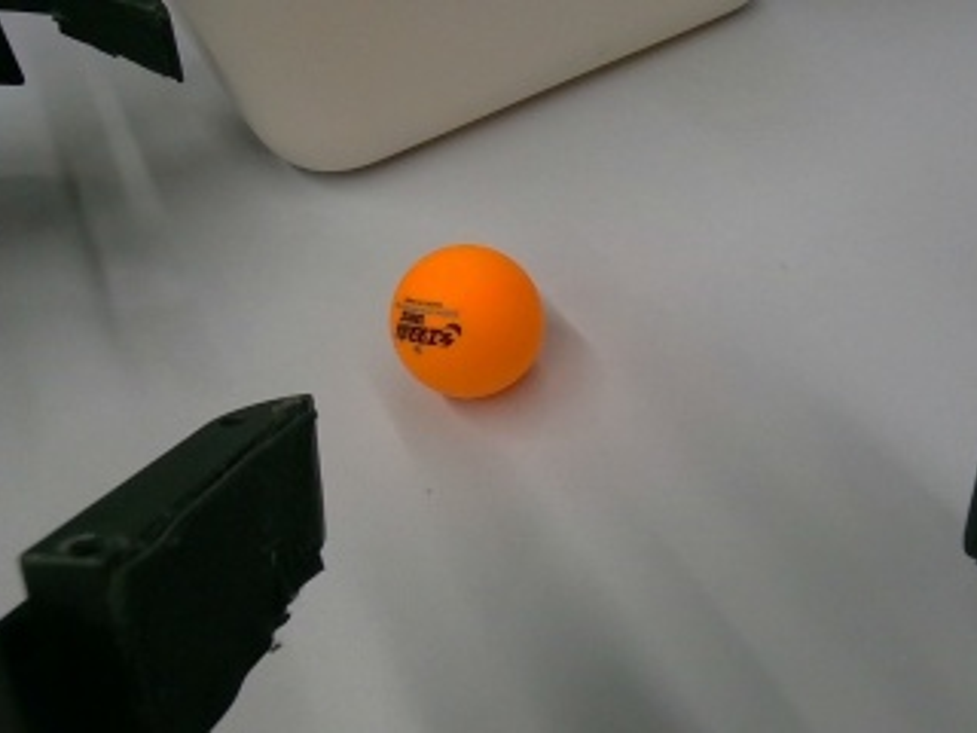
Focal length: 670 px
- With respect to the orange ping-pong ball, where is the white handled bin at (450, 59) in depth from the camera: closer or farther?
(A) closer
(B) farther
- B
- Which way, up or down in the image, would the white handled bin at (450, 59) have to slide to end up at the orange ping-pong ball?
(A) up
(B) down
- B
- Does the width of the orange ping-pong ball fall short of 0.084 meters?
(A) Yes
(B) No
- A
